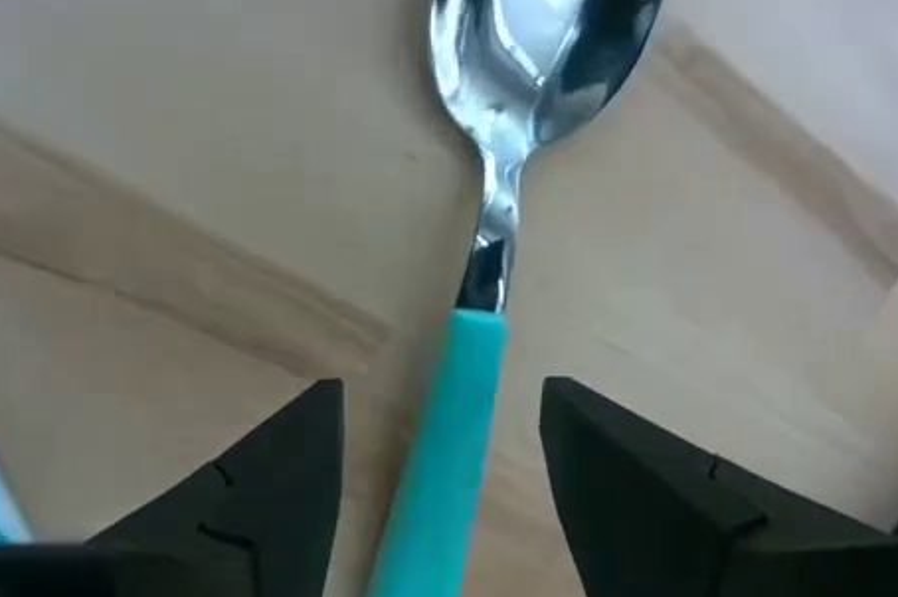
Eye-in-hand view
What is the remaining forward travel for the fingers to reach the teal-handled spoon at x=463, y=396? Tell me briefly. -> 0.3 inches along the approach axis.
